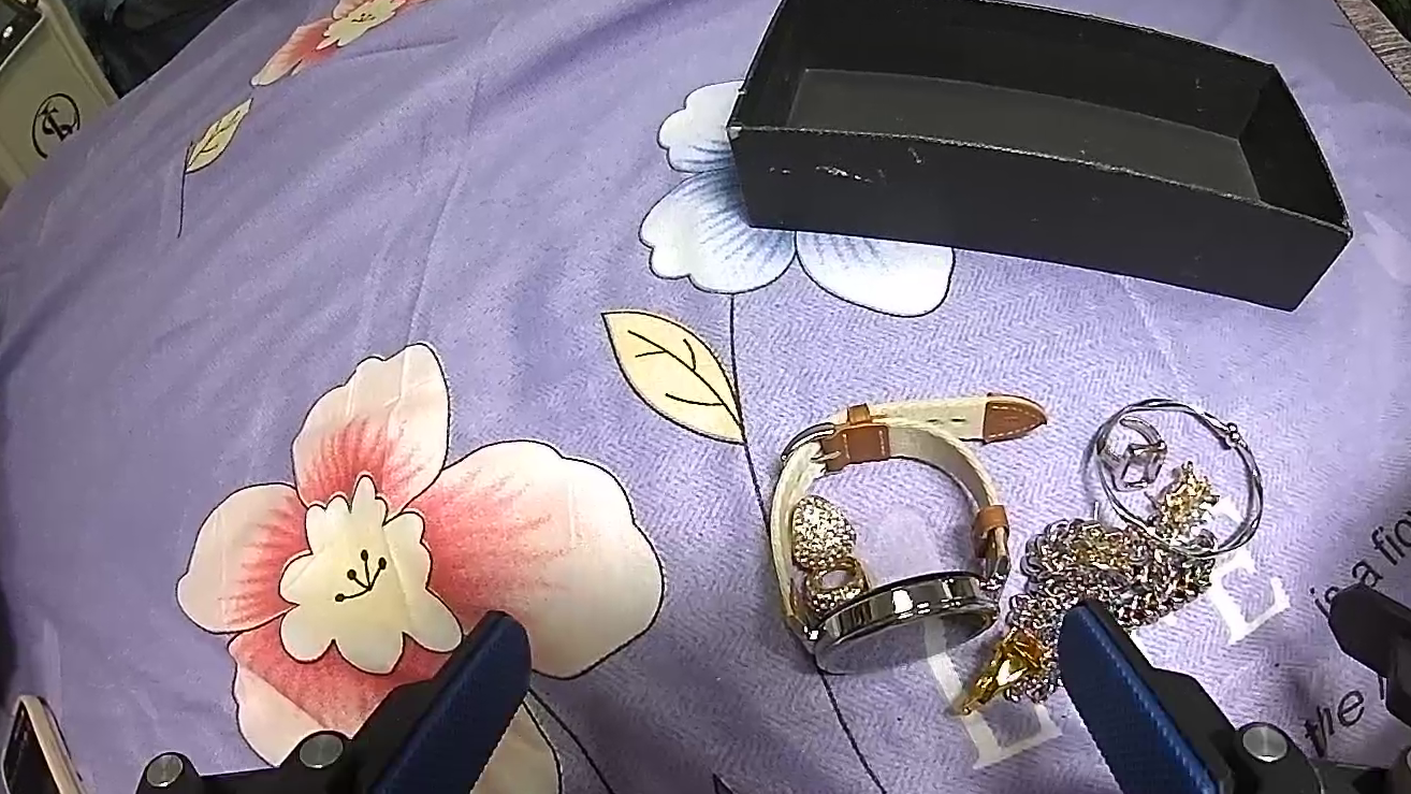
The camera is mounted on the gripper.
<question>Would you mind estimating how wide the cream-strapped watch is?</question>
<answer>5.4 cm</answer>
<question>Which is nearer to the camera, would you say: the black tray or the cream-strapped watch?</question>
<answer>The cream-strapped watch</answer>
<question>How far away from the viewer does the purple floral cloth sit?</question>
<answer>20.0 cm</answer>
